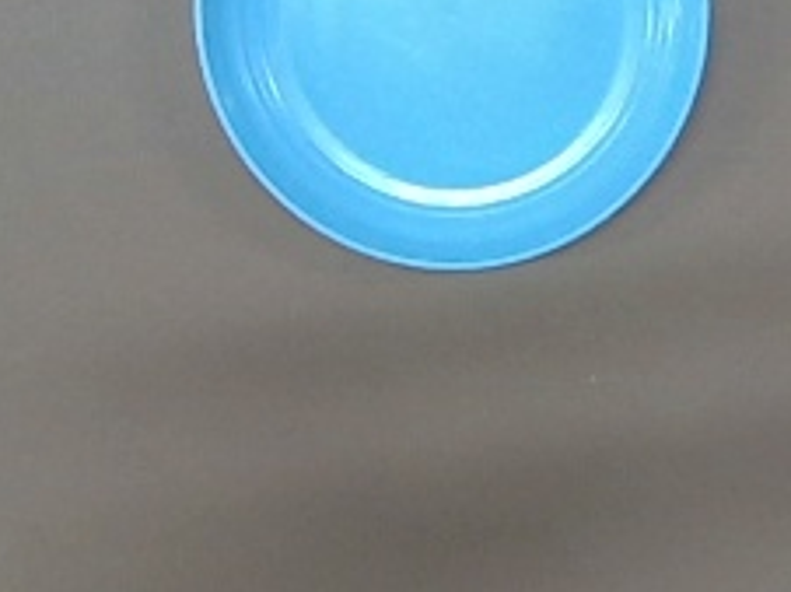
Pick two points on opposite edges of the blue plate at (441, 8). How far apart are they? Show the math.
Physical size: about 19.5 cm
Edges: (197, 8), (705, 8)
Size in the image = 705 - 197 = 508 px
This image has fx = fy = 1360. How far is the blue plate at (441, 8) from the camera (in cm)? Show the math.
Distance from the camera = focal length * physical size / size in the image = 1360 * 19.5 / 508 = 52.2 cm
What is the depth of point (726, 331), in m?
0.572
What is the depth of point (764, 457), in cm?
58.4
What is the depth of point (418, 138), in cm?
54.8
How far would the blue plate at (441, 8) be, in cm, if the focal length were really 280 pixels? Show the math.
Distance from the camera = focal length * physical size / size in the image = 280 * 19.5 / 508 = 10.7 cm
